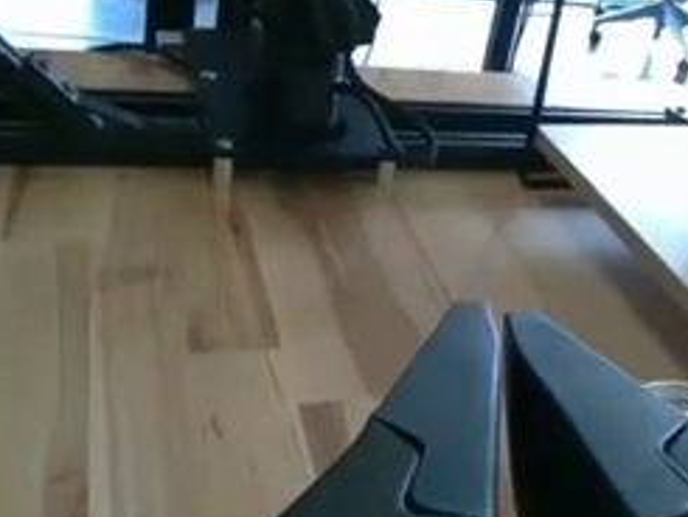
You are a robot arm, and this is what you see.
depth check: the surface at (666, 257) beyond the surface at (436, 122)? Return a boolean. false
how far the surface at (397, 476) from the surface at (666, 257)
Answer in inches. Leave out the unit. 17.8
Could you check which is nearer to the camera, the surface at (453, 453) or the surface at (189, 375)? surface at (453, 453)
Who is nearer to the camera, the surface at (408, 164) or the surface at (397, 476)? surface at (397, 476)
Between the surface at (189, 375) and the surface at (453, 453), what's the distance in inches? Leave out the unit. 14.5
